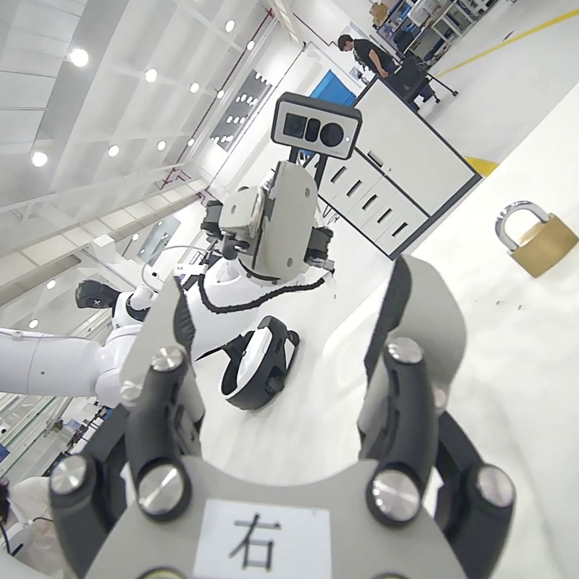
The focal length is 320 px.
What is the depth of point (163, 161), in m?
5.90
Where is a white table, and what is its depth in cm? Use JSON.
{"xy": [567, 392], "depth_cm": 18.4}
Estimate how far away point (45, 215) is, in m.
4.30
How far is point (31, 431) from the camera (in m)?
3.99
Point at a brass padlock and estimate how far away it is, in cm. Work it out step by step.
Pixel: (542, 244)
Edges: (511, 255), (553, 214)
Apparent size = sqrt((553 - 511)^2 + (255 - 214)^2) = 59 px
True size: about 4.4 cm
Depth = focal length * true size / apparent size = 320 * 4.4 / 59 = 23.9 cm
